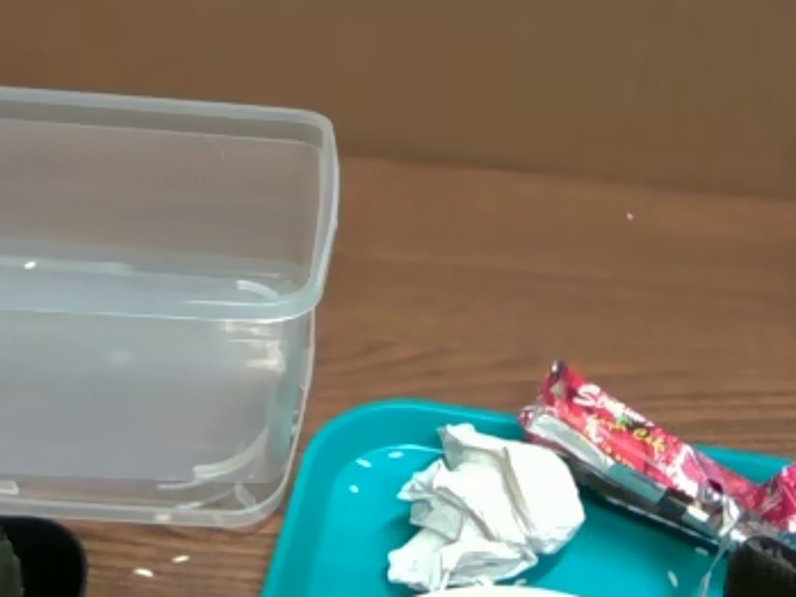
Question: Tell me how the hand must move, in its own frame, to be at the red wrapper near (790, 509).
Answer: right: 15.3 cm; down: 11.4 cm; forward: 13.9 cm

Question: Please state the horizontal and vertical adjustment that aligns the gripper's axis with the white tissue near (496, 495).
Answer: right: 4.6 cm; down: 11.4 cm

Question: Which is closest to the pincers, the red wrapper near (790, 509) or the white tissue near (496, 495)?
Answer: white tissue

